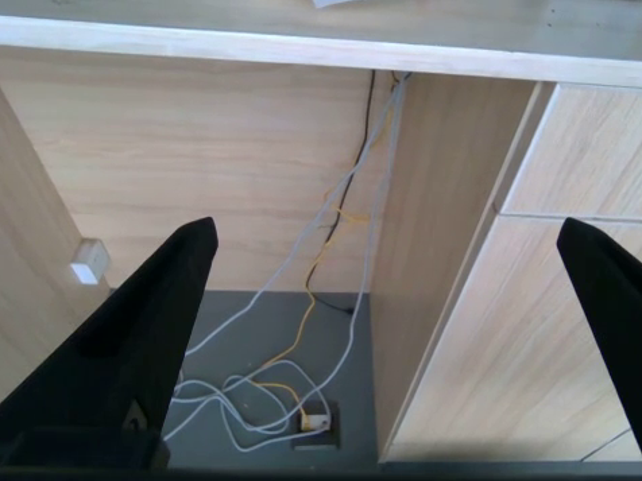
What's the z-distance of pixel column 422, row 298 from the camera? 632 millimeters.
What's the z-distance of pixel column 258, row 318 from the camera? 1218 millimeters.
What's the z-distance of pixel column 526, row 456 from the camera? 867 millimeters.
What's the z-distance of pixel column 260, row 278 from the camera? 1238 millimeters.
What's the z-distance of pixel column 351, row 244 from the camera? 1122 millimeters.
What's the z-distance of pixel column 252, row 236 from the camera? 1122 millimeters.
